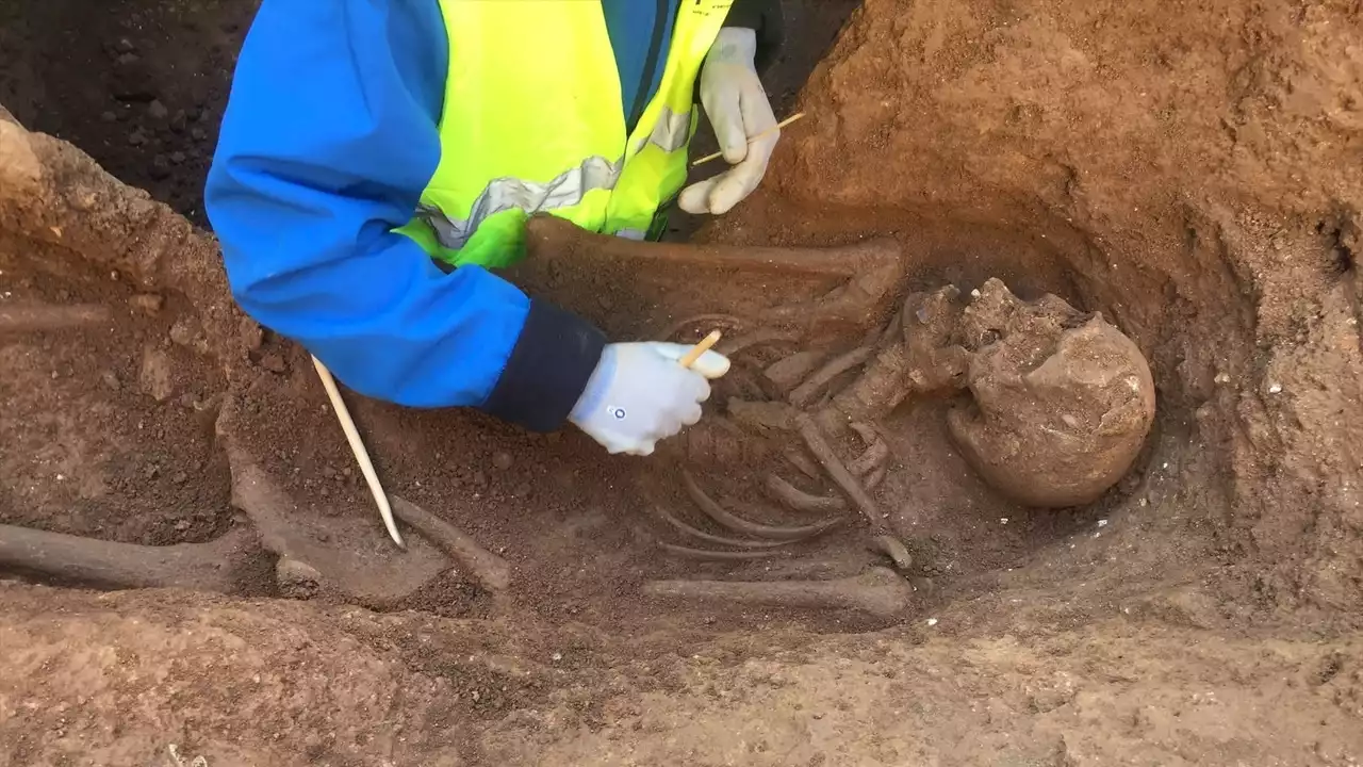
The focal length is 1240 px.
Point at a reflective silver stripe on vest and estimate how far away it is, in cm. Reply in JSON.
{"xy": [524, 199], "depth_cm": 112.4}
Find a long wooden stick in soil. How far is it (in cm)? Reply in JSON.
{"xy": [359, 451], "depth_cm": 110.4}
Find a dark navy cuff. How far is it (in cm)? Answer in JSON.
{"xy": [546, 369], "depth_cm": 101.2}
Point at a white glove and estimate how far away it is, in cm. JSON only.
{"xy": [734, 123], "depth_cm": 113.4}
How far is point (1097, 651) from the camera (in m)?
0.852
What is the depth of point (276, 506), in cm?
107.6
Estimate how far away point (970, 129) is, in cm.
110.0
